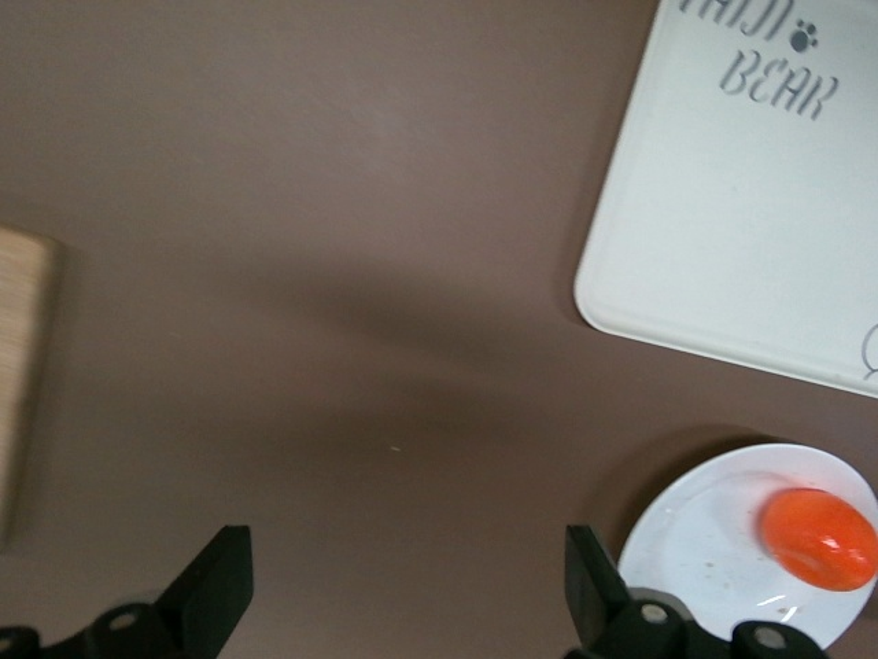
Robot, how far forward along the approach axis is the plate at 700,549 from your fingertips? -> 27.1 cm
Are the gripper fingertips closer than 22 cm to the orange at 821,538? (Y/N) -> N
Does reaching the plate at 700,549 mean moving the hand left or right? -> right
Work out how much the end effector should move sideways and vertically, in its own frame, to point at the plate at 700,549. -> 22.7 cm right, 14.3 cm down
